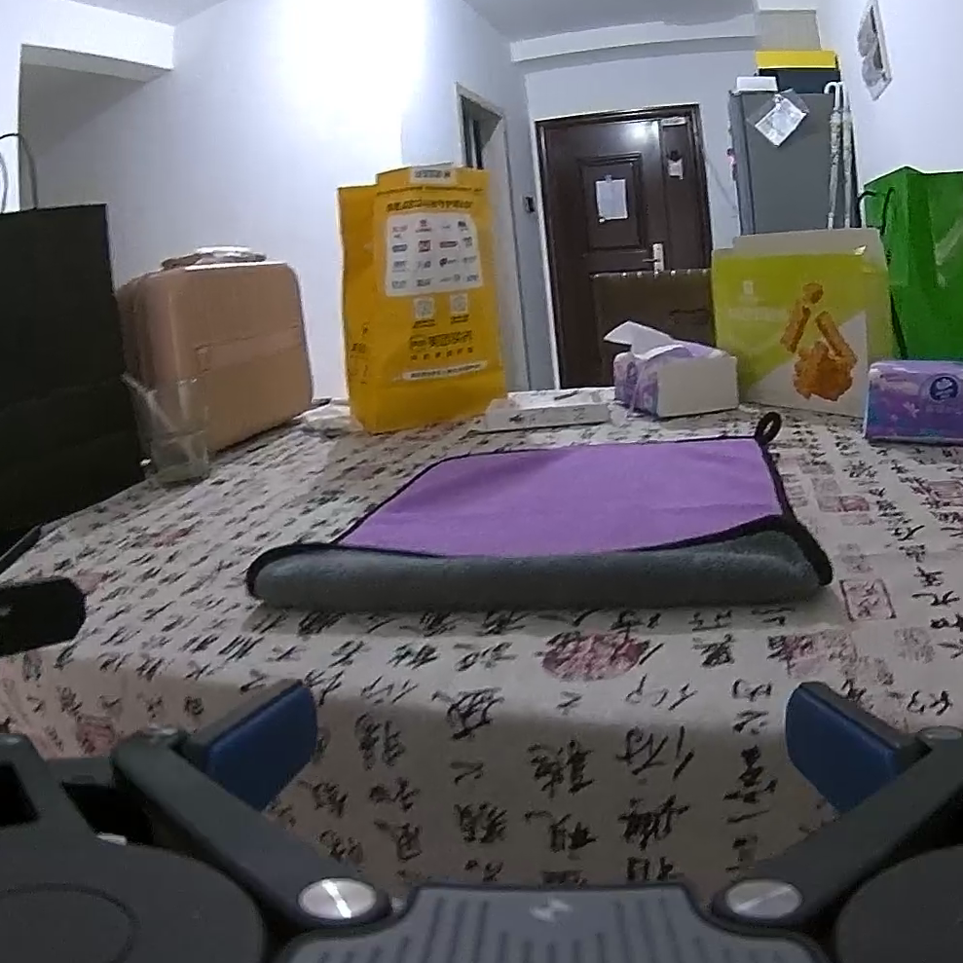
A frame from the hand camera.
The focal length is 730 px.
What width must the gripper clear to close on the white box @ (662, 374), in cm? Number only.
8.6
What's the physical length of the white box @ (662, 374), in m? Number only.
0.148
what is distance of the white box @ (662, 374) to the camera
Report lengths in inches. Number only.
28.9
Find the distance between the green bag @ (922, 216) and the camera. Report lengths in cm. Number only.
65.2
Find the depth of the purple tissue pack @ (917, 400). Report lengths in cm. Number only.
55.3
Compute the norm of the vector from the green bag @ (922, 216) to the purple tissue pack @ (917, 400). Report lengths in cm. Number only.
25.7
